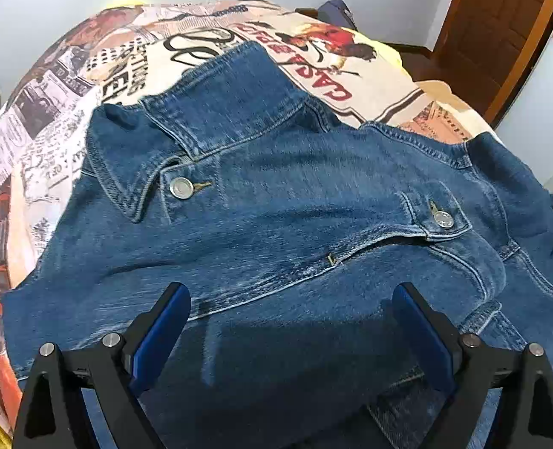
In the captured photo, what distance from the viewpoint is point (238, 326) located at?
139 mm

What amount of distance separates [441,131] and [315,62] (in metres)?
0.184

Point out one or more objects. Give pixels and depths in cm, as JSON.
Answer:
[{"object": "bed", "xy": [129, 67], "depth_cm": 26.0}, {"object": "denim jacket", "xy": [291, 212], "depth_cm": 17.2}]

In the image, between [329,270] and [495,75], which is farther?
[495,75]

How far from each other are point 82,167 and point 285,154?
0.171 metres

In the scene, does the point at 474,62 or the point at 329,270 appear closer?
the point at 329,270

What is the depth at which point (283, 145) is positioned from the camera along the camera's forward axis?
0.197 meters

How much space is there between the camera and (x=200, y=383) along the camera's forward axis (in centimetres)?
11.8

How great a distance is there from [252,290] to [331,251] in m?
0.053

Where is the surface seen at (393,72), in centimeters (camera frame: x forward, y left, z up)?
(30.4, -16.7, 21.8)

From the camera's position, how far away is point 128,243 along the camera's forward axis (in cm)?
16.7

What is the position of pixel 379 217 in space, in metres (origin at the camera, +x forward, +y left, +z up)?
(0.163, -0.068, 0.004)

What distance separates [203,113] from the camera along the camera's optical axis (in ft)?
0.614

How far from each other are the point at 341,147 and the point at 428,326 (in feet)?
0.531

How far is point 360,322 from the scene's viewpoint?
5.33 inches

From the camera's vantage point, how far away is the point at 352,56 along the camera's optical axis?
314 mm

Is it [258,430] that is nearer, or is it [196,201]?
[258,430]

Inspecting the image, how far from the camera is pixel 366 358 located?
124mm
